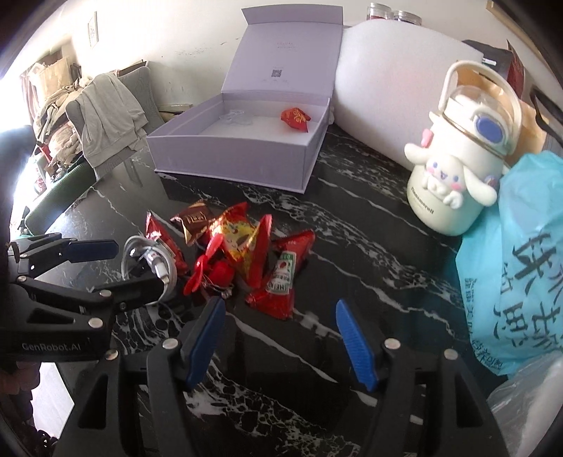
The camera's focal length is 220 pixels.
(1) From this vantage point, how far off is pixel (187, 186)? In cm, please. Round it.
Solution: 25cm
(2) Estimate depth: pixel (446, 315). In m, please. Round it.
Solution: 0.14m
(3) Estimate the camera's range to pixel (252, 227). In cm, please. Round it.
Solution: 17cm
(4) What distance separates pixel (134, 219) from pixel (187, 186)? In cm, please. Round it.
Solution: 8cm
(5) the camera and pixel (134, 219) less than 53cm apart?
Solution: yes
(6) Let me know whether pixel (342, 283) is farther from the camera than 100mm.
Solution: yes
